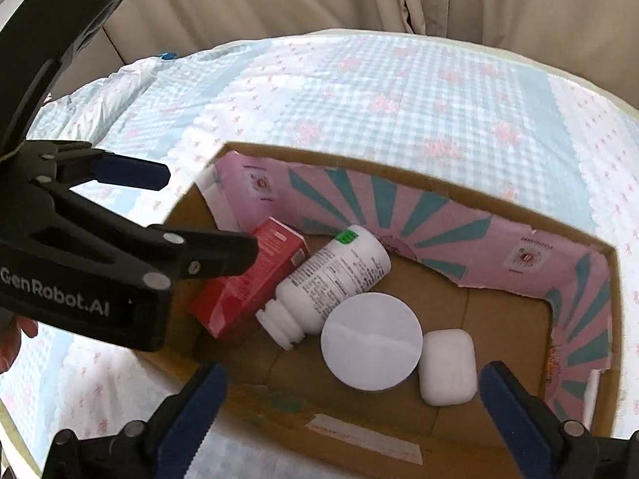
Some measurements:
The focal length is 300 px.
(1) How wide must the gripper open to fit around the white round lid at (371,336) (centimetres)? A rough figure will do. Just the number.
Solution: 7
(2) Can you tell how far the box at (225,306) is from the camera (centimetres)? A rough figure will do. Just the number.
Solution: 21
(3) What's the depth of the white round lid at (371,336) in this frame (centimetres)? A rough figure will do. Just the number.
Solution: 20
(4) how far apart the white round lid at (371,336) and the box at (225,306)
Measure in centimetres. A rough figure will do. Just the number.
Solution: 11
